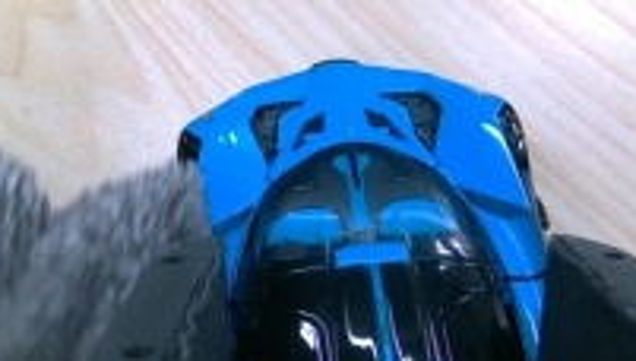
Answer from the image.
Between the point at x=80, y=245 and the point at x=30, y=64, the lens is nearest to the point at x=80, y=245.
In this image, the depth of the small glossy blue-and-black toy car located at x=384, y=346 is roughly 82 mm.
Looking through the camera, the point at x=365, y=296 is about 86 mm away.
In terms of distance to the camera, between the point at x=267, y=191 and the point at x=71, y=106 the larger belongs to the point at x=71, y=106.
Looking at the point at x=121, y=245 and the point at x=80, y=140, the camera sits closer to the point at x=121, y=245.
